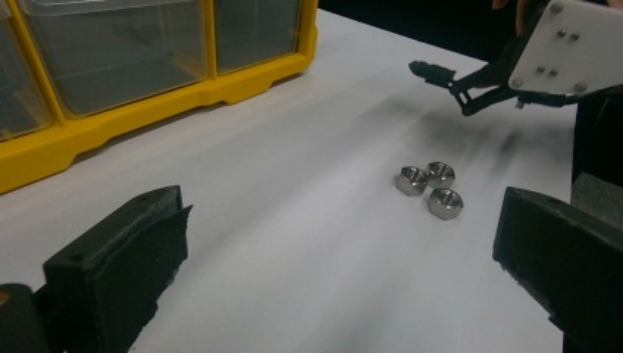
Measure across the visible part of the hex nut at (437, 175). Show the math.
Actual span ≈ 2.1 cm
Edges: (428, 175), (454, 175)
Span in the image = 454 - 428 = 26 px
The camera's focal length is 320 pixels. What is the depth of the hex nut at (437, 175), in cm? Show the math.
Depth = focal length * actual span / span in the image = 320 * 2.1 / 26 = 25.8 cm
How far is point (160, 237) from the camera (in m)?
0.080
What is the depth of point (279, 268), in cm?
18.1
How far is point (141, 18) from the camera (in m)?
0.216
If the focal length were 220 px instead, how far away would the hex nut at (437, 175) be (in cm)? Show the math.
Depth = focal length * actual span / span in the image = 220 * 2.1 / 26 = 17.8 cm
